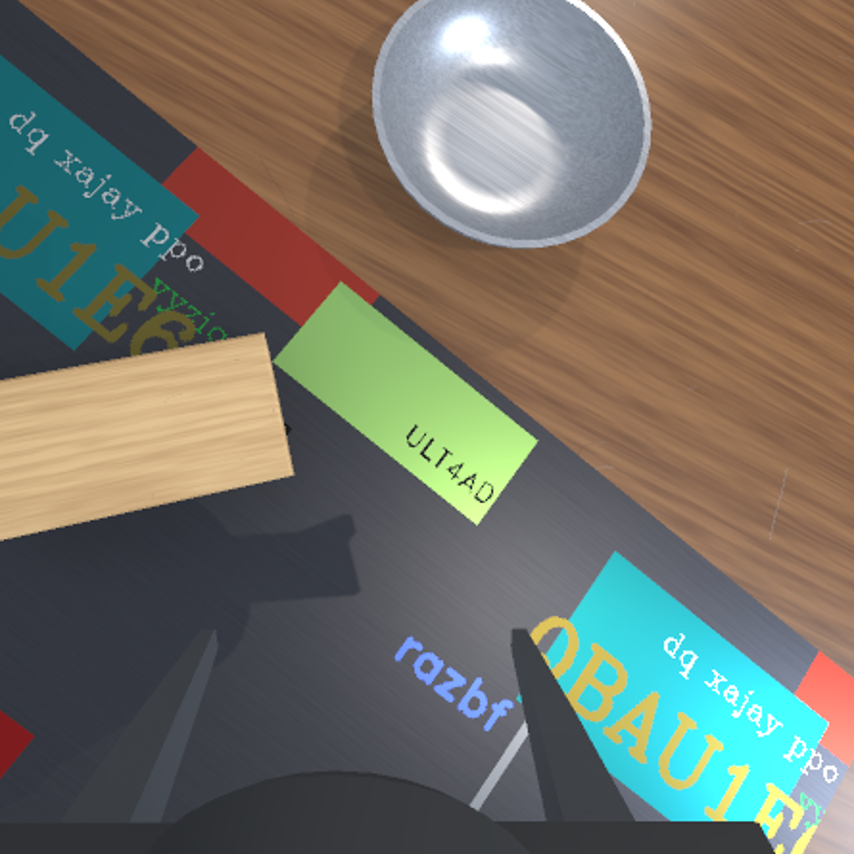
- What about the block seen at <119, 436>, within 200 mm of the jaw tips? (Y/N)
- Y
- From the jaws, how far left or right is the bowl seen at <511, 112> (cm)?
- Right by 5.7 cm
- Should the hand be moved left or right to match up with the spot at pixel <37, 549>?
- Left
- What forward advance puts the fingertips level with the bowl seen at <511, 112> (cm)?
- Roughly 17.3 cm
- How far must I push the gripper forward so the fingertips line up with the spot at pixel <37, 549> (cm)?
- Roughly 6.5 cm
